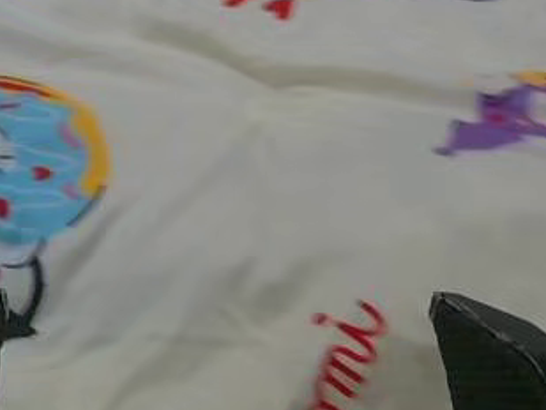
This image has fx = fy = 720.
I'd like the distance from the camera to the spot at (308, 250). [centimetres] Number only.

37.0

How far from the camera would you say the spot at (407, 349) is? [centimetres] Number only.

34.9

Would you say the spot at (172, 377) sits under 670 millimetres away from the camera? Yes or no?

yes

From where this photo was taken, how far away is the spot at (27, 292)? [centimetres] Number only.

34.4

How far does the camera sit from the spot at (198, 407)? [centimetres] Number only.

33.0

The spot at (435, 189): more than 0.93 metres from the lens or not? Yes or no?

no

